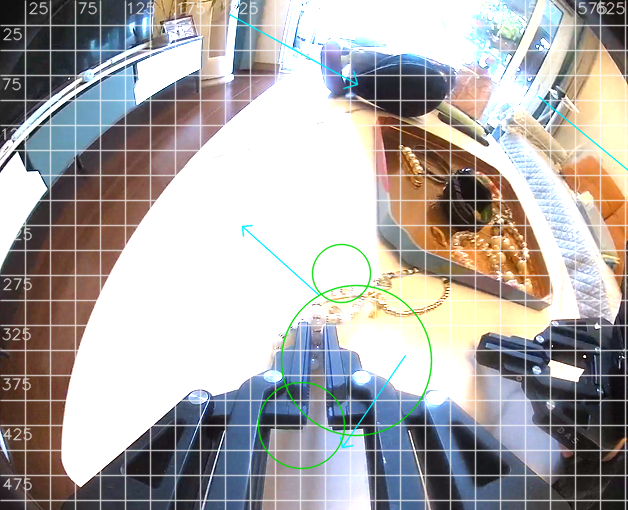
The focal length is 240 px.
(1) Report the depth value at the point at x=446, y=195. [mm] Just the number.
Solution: 213
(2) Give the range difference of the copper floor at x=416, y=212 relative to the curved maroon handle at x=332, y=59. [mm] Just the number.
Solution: -53
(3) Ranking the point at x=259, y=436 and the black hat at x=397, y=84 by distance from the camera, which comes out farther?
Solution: black hat at x=397, y=84
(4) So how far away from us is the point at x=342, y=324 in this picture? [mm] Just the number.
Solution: 139
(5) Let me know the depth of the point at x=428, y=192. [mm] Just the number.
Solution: 230
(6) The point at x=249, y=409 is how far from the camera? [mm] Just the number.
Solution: 63
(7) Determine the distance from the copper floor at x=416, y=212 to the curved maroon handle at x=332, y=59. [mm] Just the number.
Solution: 270
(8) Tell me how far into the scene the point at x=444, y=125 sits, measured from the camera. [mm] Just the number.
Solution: 402
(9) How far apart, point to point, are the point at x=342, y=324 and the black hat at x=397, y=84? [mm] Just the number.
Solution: 353
